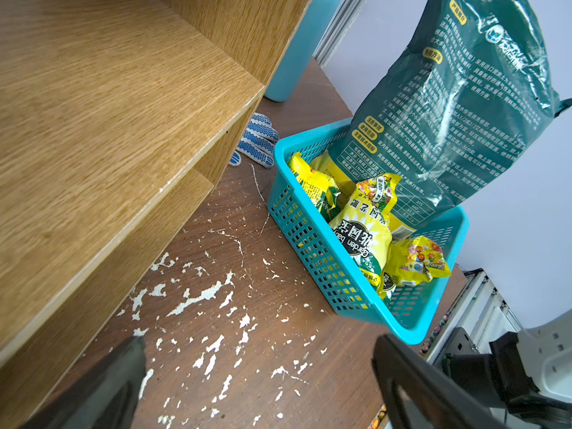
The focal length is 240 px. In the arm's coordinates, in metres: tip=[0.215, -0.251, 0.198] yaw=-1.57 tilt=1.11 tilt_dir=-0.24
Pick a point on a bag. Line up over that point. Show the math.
Bag: at (463, 102)
Spot straight below the gripper: (169, 368)
Offset right in the image ~ 0.261 m
Offset up in the image ~ 0.258 m
Image right, in the arm's axes = (cos(yaw), sin(yaw)) = (cos(-1.57), sin(-1.57)) = (0.001, -1.000)
Image up, in the arm's axes = (-sin(yaw), cos(yaw)) = (1.000, 0.001)
Move = offset right * image right + offset up * image up = 0.261 * (0.001, -1.000) + 0.258 * (1.000, 0.001) = (0.258, -0.261) m
New position = tip + move = (0.215, -0.251) + (0.258, -0.261) = (0.473, -0.512) m
Distance to move = sqrt(0.258**2 + (-0.261)**2) = 0.367 m
Lined up before moving (within 0.02 m)? 0.367 >= 0.02, so no
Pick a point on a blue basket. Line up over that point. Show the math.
Blue basket: at (320, 252)
Spot straight below the gripper: (169, 368)
Offset right in the image ~ 0.155 m
Offset up in the image ~ 0.119 m
Image right, in the arm's axes = (cos(yaw), sin(yaw)) = (cos(-1.57), sin(-1.57)) = (0.001, -1.000)
Image up, in the arm's axes = (-sin(yaw), cos(yaw)) = (1.000, 0.001)
Move = offset right * image right + offset up * image up = 0.155 * (0.001, -1.000) + 0.119 * (1.000, 0.001) = (0.119, -0.155) m
New position = tip + move = (0.215, -0.251) + (0.119, -0.155) = (0.334, -0.406) m
Distance to move = sqrt(0.119**2 + (-0.155)**2) = 0.195 m
Lined up before moving (within 0.02 m)? 0.195 >= 0.02, so no
